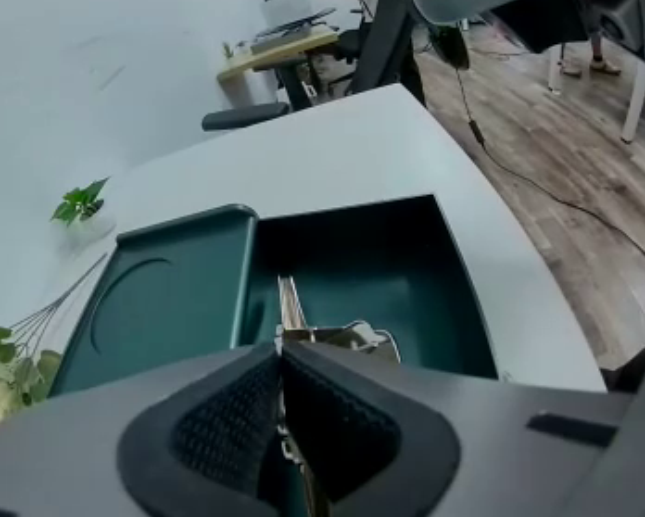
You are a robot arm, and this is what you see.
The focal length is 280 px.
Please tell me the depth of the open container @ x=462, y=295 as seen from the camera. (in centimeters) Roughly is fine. 16 cm from the camera.
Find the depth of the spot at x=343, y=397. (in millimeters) Roughly 84 mm from the viewpoint.
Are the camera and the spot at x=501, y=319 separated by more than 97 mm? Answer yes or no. Yes.
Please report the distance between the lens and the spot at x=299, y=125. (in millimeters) About 423 mm from the camera.
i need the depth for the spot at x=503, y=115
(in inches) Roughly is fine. I'd say 58 in.
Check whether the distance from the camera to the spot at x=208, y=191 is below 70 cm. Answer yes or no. Yes.
